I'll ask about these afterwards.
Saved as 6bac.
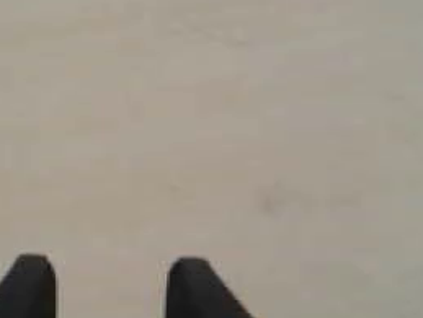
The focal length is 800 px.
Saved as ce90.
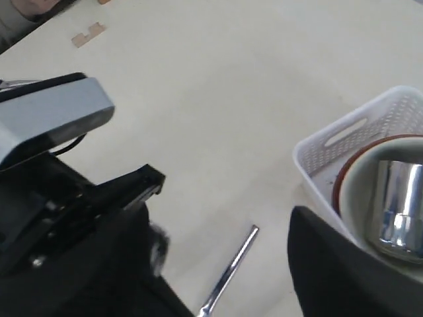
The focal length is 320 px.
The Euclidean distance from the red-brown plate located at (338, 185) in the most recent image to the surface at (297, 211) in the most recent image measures 265 millimeters.
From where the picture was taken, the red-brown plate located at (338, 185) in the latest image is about 354 millimeters away.
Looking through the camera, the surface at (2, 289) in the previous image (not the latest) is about 100 millimeters away.
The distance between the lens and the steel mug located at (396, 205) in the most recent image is 288 millimeters.
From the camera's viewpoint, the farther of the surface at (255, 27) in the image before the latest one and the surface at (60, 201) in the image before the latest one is the surface at (255, 27) in the image before the latest one.
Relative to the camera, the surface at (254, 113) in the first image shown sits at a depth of 444 millimeters.
